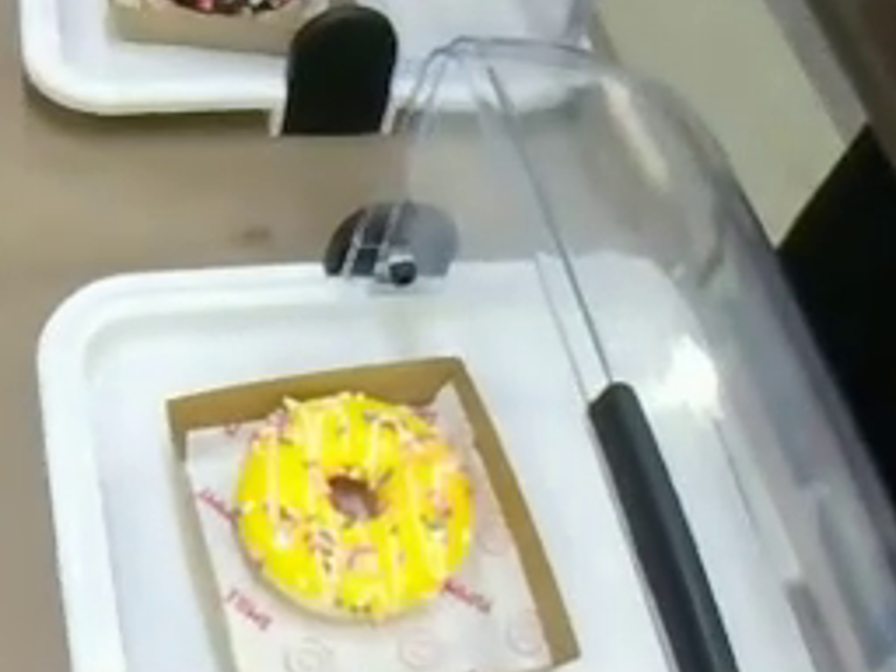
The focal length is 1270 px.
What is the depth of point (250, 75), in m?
0.617
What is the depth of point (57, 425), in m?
0.485
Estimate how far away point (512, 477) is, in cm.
50.6
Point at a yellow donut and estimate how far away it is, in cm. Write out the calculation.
Pixel: (351, 484)
Endpoints: (239, 505), (470, 505)
Size in the image = 470 − 239 = 231 px
Physical size ≈ 9.1 cm
Depth = focal length × physical size / size in the image = 1270 × 9.1 / 231 = 50.0 cm
